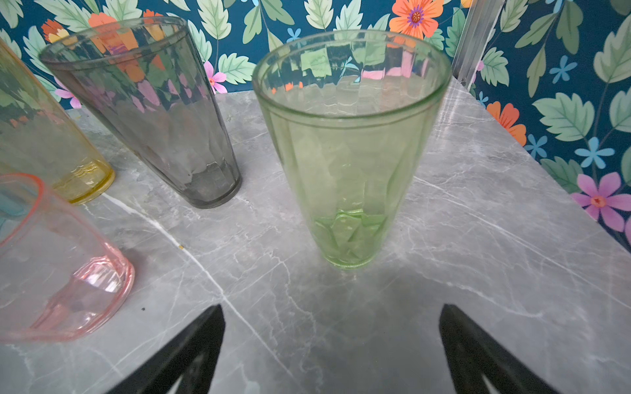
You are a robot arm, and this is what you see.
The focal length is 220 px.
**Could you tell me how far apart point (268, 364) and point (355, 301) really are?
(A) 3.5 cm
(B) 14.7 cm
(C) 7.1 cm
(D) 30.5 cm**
(C)

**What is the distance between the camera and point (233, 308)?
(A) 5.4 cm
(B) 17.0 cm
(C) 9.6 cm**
(B)

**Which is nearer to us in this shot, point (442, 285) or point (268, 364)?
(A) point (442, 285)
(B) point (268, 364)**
(B)

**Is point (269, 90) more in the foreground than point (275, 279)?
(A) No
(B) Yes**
(B)

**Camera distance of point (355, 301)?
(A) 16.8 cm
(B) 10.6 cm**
(A)

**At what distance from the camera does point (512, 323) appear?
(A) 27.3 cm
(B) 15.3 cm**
(B)

